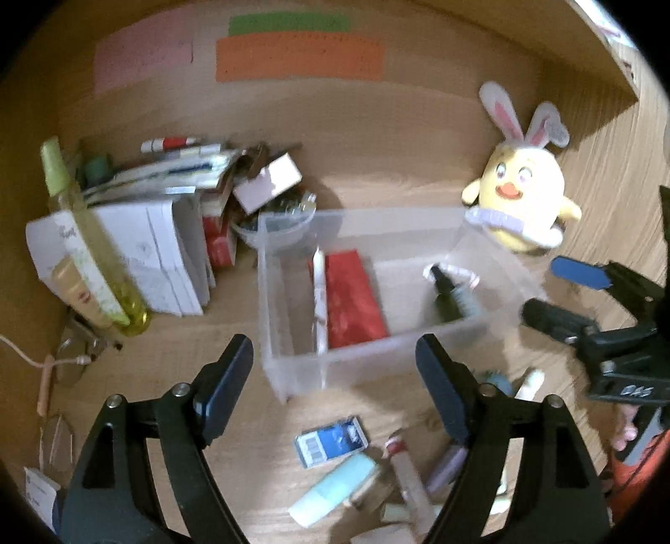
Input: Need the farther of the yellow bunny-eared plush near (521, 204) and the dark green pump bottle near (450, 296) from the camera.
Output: The yellow bunny-eared plush.
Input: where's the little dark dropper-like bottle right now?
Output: It's inside the clear plastic bin, toward the right side.
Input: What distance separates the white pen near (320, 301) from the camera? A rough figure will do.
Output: 234 mm.
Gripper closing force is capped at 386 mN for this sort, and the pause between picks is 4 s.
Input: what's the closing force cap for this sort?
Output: The closing force is capped at 386 mN.
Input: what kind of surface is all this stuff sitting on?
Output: a light wood-grain surface
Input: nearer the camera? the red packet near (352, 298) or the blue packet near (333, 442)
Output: The blue packet.
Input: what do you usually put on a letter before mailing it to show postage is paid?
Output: a stamp
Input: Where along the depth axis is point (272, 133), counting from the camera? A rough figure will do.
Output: 289 mm.
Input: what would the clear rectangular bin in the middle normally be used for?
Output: holding or storing small items
